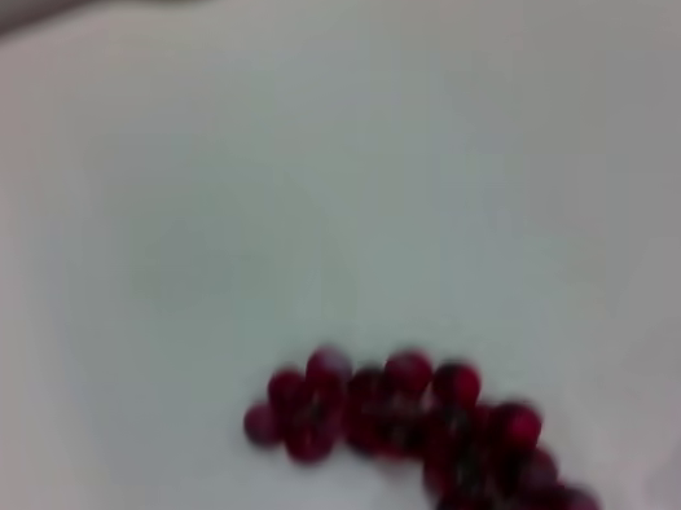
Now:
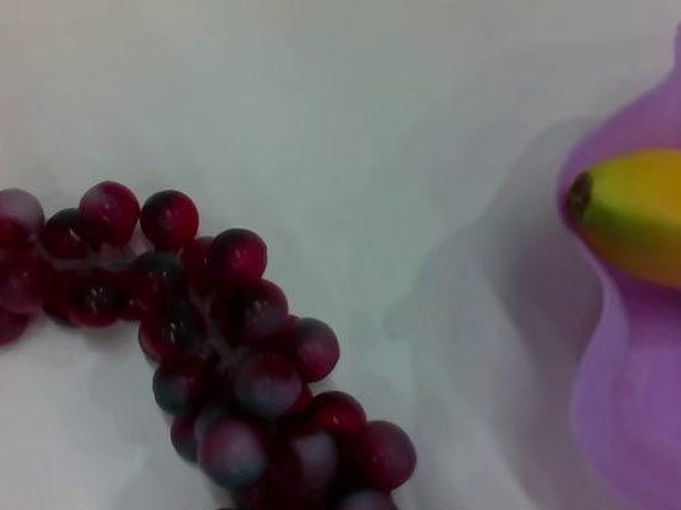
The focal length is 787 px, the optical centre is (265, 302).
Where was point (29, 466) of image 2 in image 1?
out of view
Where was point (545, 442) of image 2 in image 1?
out of view
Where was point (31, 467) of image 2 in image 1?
out of view
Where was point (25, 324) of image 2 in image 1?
[329, 448]
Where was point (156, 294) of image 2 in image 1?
[445, 442]
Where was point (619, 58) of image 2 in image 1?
out of view
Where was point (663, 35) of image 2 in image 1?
out of view
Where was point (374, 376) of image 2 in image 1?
out of view
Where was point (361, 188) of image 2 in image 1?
[619, 374]
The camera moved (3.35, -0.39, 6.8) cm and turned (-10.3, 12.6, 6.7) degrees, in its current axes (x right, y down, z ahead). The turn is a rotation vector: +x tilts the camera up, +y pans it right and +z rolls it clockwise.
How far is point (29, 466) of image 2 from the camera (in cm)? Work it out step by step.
Match in image 1: out of view, so can't triangulate
Depth ≈ 23.8 cm
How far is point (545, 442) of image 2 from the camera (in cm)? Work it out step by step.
Match in image 1: out of view, so can't triangulate
Depth ≈ 24.6 cm
